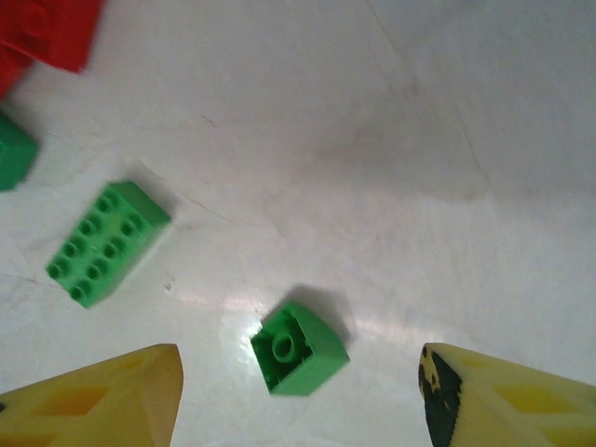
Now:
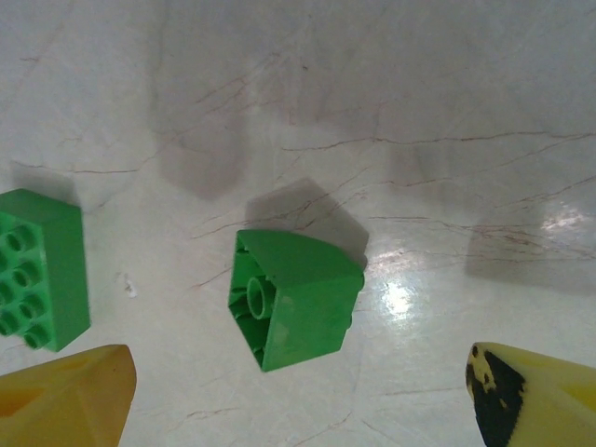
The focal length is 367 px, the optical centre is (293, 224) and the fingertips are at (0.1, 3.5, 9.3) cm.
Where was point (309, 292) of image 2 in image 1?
[324, 361]
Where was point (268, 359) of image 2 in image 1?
[277, 389]
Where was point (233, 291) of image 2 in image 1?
[260, 332]
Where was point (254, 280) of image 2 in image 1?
[287, 336]
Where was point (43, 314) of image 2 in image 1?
[99, 279]
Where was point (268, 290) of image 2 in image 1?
[300, 348]
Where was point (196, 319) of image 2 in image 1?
[208, 332]
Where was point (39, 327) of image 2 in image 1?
[88, 286]
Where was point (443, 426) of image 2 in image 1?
out of view
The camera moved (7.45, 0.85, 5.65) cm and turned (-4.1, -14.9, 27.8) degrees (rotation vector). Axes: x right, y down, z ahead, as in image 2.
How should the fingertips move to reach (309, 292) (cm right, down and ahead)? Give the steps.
In image 1: (324, 361)
Lens distortion: small
Without the rotation = (324, 361) rotated by (4.1, 14.9, -27.8) degrees = (478, 287)
Shift in x = 478 - 309 = 169 px
Pixels from centre = 478 - 293 = 185 px
Depth = (focal length * move right - pixels from centre * move ahead) / shift = (367 * 7.45 - 185 * 5.65) / 169 = (2734.15 - 1045.25) / 169 = 1688.9 / 169 = 10.0 cm
Right of the camera = (x - centre x) * depth / focal length = (309 - 293) * 10.0 / 367 = 0.4 cm
Down from the camera = (y - centre y) * depth / focal length = (292 - 224) * 10.0 / 367 = 1.9 cm
Offset = (right, down, depth) - fingertips = (0.4, 1.9, 10.0) - (0.1, 3.5, 9.3) = (0.3, -1.6, 0.7) cm
Between the fingers? maybe
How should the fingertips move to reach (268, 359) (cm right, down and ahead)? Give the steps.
In image 1: (277, 389)
Lens distortion: small
Without the rotation = (277, 389) rotated by (4.1, 14.9, -27.8) degrees = (444, 332)
Shift in x = 444 - 268 = 176 px
Pixels from centre = 444 - 293 = 151 px
Depth = (focal length * move right - pixels from centre * move ahead) / shift = (367 * 7.45 - 151 * 5.65) / 176 = (2734.15 - 853.15) / 176 = 1881 / 176 = 10.7 cm
Right of the camera = (x - centre x) * depth / focal length = (268 - 293) * 10.7 / 367 = -0.7 cm
Down from the camera = (y - centre y) * depth / focal length = (359 - 224) * 10.7 / 367 = 3.9 cm
Offset = (right, down, depth) - fingertips = (-0.7, 3.9, 10.7) - (0.1, 3.5, 9.3) = (-0.8, 0.4, 1.4) cm
Between the fingers? maybe
